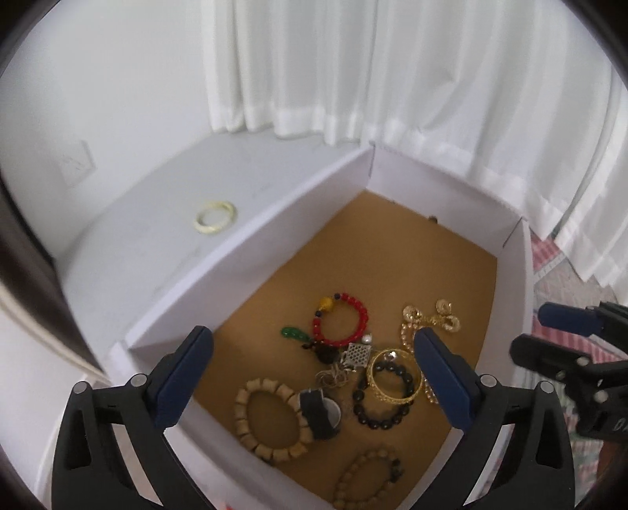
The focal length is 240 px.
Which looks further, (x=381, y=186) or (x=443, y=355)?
(x=381, y=186)

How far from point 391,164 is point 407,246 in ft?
0.494

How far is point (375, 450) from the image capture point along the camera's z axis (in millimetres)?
183

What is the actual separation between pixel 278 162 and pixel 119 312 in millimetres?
461

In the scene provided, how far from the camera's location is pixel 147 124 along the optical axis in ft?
1.538

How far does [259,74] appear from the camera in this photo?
529mm

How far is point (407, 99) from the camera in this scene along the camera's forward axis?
0.430 metres

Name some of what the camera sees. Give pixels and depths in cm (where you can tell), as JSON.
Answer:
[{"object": "brown floor", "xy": [373, 255], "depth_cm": 34.6}, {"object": "red bead bracelet", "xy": [345, 320]}, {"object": "gold chain", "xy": [432, 318]}, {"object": "wooden bead bracelet", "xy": [271, 420]}, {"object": "black bead bracelet", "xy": [377, 412]}, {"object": "white box", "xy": [251, 220]}]

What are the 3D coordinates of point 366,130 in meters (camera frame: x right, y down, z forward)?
(0.132, -0.312, 0.518)

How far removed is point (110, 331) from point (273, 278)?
0.905 feet

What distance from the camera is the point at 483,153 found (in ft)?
1.261

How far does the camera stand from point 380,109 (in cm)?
46.6

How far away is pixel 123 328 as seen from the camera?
10.54 inches

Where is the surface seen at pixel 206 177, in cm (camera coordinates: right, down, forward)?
(-24.8, -19.3, 50.8)

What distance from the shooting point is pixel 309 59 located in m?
0.456

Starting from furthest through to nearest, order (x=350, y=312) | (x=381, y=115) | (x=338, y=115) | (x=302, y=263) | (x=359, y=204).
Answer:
(x=338, y=115) > (x=381, y=115) > (x=359, y=204) > (x=302, y=263) > (x=350, y=312)

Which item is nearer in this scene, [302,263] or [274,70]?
[302,263]

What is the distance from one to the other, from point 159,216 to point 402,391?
51.3cm
